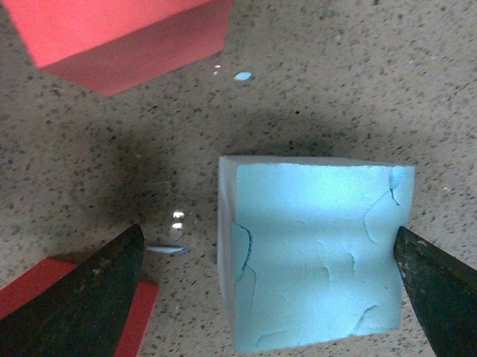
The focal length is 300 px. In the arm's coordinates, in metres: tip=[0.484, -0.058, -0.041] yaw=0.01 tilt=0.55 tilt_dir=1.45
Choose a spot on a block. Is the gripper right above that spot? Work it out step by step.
Block: at (106, 46)
Spot straight below the gripper: (268, 236)
Gap right in the picture ~ -0.050 m
Gap up in the picture ~ 0.057 m
Picture right, in the arm's axes = (cos(yaw), sin(yaw)) = (cos(0.01), sin(0.01)) = (1.000, 0.010)
Picture up, in the arm's axes = (-sin(yaw), cos(yaw)) = (-0.010, 1.000)
Move = gap right * picture right + gap up * picture up = -0.050 * (1.000, 0.010) + 0.057 * (-0.010, 1.000) = (-0.051, 0.057) m
New position = tip + move = (0.484, -0.058) + (-0.051, 0.057) = (0.433, -0.001) m
Length of the move = sqrt((-0.051)**2 + 0.057**2) = 0.076 m
Lined up (within 0.02 m)? 0.076 >= 0.02, so no
